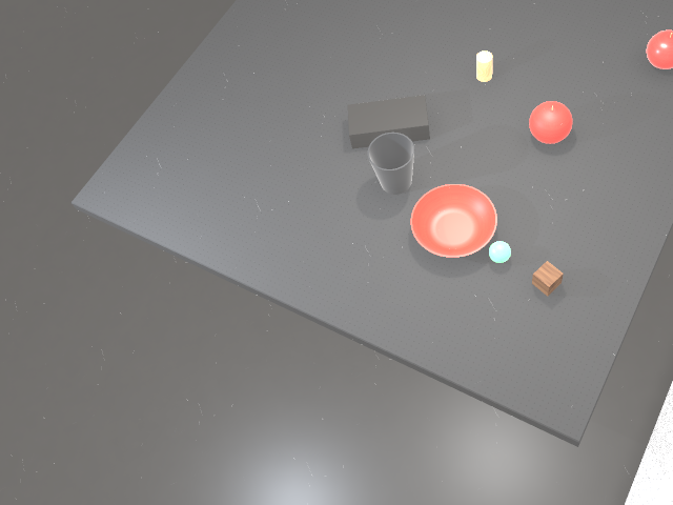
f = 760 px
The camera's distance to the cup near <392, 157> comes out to 4.9 ft.
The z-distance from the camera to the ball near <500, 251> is 4.4 ft.
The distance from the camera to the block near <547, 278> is 4.3 ft.
